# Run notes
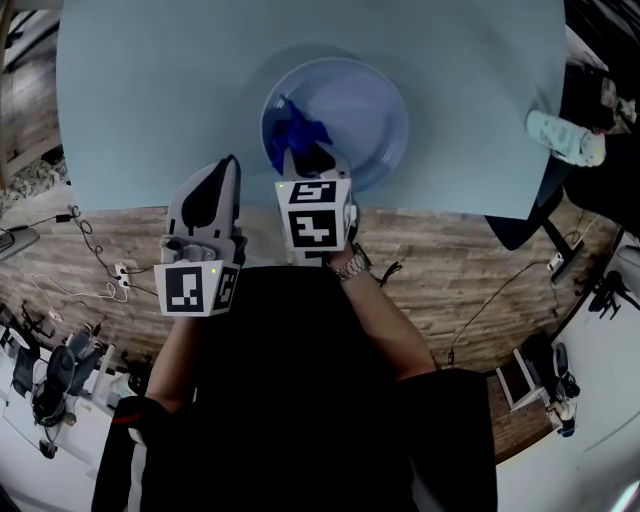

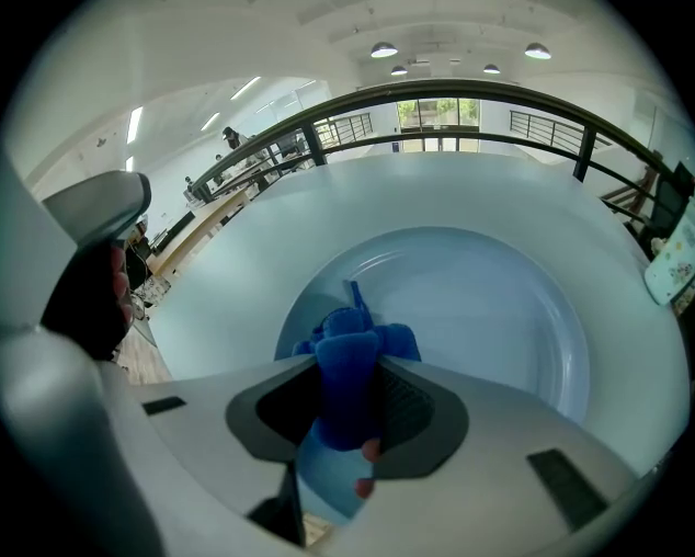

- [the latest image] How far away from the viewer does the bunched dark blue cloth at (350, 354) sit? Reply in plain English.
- The camera depth at the bunched dark blue cloth at (350, 354) is 0.089 m.
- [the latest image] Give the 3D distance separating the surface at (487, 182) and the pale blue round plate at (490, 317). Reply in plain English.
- The estimated distance from the pale blue round plate at (490, 317) to the surface at (487, 182) is 0.337 m.
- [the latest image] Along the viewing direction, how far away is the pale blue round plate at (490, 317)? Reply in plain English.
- In camera coordinates, the pale blue round plate at (490, 317) has a depth of 0.123 m.
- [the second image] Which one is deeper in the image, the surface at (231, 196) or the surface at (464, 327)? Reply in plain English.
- Comparing the surface at (231, 196) and the surface at (464, 327), the more distant object is the surface at (231, 196).
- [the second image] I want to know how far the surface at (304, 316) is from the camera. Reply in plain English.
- The camera depth at the surface at (304, 316) is 0.152 m.
